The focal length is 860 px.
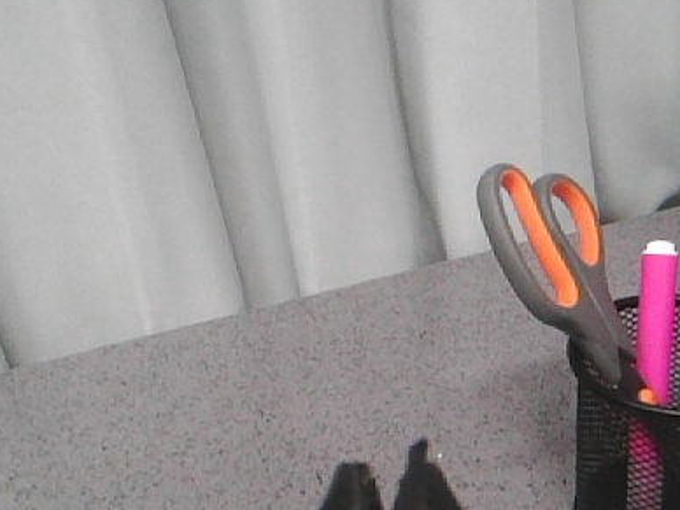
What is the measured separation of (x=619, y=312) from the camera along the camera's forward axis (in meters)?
0.39

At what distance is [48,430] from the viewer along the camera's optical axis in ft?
1.69

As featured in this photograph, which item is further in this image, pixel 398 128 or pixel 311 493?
pixel 398 128

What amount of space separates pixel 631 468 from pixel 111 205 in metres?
0.35

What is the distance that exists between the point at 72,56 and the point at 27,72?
0.05m

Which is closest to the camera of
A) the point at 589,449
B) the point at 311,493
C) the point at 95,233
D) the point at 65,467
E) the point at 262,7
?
the point at 589,449

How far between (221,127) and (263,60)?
0.195 ft

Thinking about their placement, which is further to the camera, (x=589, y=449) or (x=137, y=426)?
(x=137, y=426)

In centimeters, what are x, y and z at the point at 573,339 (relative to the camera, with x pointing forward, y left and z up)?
(35.8, -9.8, -3.5)

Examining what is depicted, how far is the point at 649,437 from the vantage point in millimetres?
330

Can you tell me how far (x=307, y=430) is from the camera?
1.595 feet

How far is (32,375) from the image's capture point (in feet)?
1.86

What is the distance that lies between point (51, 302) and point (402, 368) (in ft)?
0.81

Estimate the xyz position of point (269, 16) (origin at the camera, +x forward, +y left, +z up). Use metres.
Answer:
(0.523, 0.042, 0.142)

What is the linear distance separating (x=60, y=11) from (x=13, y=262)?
0.590 ft

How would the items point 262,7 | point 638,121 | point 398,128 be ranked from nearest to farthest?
point 262,7 → point 398,128 → point 638,121

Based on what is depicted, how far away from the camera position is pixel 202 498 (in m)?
0.45

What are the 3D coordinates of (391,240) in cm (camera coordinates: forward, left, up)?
(62.9, -3.8, 1.0)

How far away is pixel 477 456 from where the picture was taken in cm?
45.0

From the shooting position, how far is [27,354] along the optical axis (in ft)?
2.00

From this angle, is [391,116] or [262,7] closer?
[262,7]

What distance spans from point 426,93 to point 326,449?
0.26 meters

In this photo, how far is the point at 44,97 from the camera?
0.54 m
